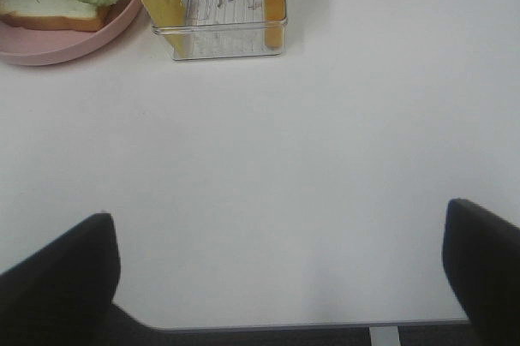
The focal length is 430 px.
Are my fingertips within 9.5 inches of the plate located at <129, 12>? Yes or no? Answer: No.
